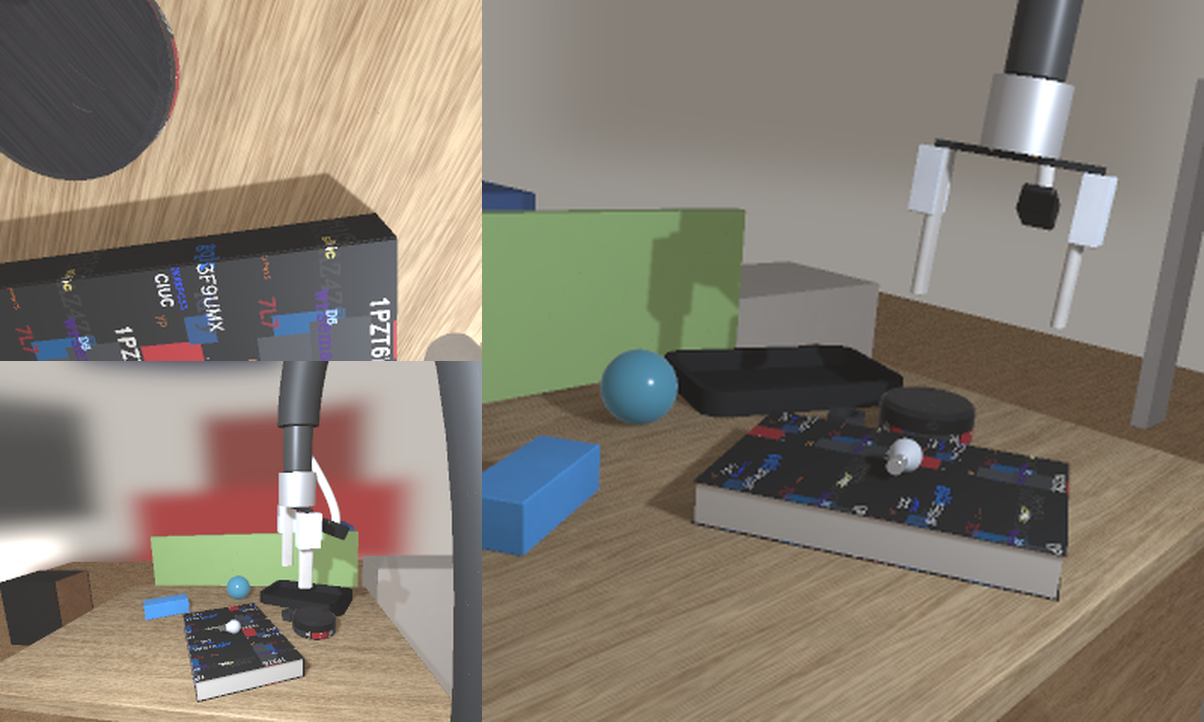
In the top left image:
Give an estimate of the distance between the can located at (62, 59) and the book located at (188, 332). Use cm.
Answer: 13.0 cm.
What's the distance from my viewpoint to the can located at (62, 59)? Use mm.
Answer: 158 mm.
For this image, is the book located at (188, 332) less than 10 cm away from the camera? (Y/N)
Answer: N.
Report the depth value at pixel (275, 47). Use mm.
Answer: 192 mm.
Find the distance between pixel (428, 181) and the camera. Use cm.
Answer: 20.9 cm.
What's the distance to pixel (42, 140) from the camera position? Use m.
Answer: 0.165 m.
